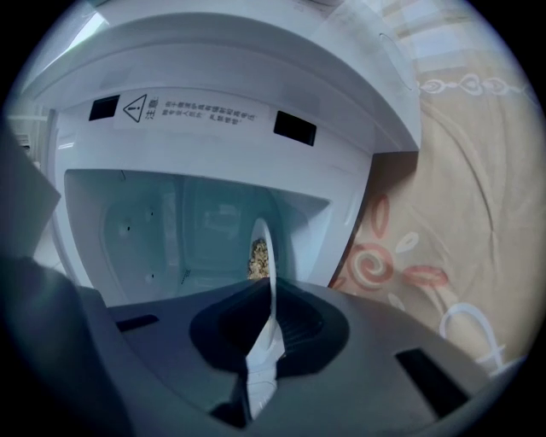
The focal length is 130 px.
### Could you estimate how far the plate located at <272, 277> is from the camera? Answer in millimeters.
101 millimeters

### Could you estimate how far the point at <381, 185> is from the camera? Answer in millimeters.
86 millimeters

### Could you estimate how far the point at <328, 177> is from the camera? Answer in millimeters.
67 millimeters

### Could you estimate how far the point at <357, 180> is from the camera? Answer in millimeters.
74 millimeters

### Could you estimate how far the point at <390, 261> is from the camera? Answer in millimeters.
74 millimeters

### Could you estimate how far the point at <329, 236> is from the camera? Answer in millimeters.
85 millimeters

